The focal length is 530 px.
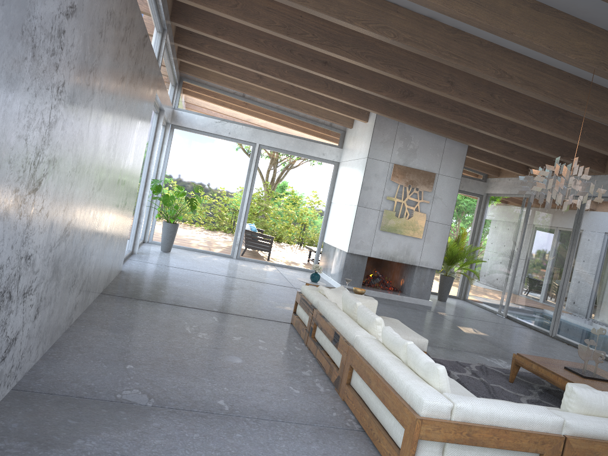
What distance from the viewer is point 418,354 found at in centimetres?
356

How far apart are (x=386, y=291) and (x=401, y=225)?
145cm

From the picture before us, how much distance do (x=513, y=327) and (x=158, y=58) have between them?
8.05 m

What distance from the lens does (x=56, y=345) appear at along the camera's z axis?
415 centimetres

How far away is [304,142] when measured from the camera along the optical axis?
40.0 ft

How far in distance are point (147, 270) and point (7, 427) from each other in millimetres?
5564

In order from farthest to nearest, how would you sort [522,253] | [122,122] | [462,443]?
[522,253]
[122,122]
[462,443]

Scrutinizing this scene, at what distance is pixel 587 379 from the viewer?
17.2 feet

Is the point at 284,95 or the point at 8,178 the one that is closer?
the point at 8,178

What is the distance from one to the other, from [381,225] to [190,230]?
4.35 meters

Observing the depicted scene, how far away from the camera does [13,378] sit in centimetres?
323

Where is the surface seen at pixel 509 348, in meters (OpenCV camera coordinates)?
(3.10, 1.82, 7.95)

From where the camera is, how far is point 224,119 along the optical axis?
38.8ft

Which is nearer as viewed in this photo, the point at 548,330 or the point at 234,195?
the point at 548,330

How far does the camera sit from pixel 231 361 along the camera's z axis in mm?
4647

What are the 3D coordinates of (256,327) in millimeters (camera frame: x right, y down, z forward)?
(-543, 1144, 6057)

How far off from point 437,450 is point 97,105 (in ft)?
11.2

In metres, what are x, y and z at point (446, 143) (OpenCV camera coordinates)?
(2.87, -1.70, 10.64)

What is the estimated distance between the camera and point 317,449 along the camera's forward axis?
3279mm

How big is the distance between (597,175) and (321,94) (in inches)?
205

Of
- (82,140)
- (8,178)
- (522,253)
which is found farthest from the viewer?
(522,253)

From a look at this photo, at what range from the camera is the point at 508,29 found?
5.01 metres

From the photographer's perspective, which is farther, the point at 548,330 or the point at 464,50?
the point at 548,330
